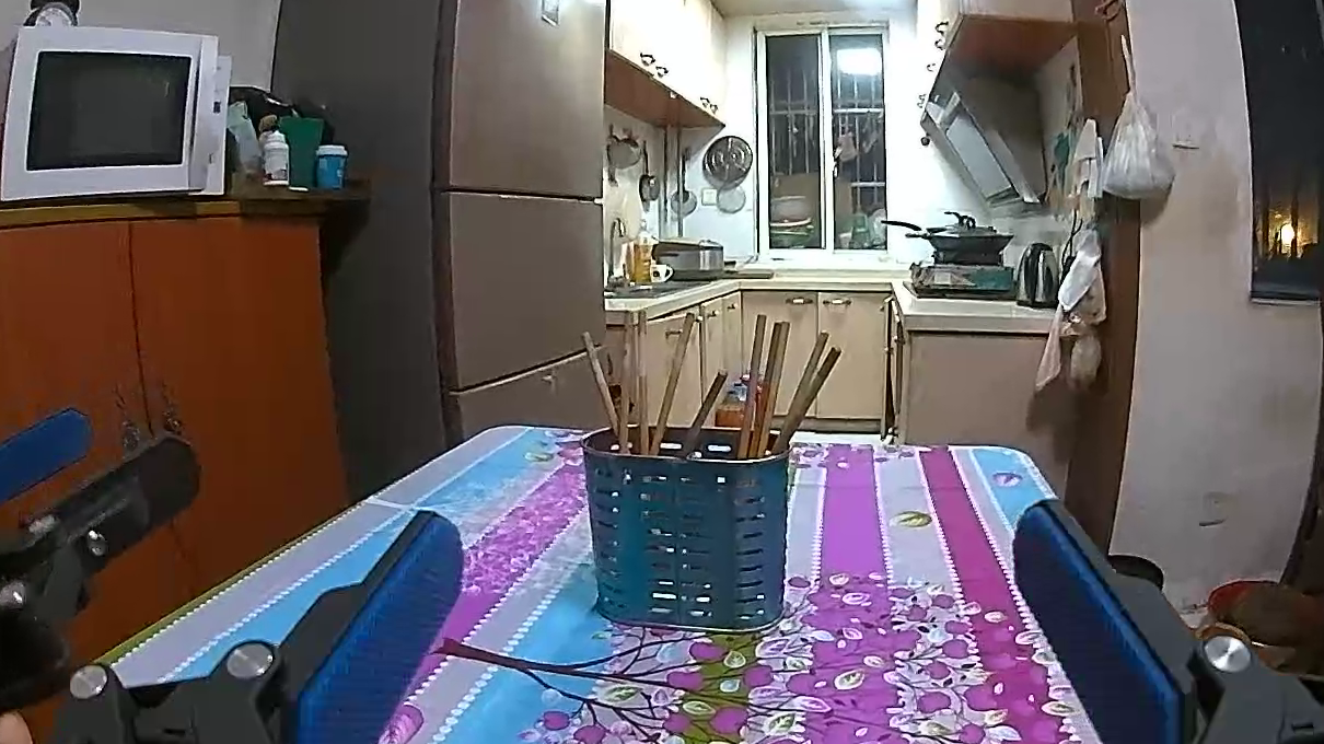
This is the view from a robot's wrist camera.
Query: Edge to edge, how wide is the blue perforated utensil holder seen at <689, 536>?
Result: 14 cm
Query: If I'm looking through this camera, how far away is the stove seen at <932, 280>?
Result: 237 cm
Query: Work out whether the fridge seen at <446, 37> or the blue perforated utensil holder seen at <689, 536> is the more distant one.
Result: the fridge
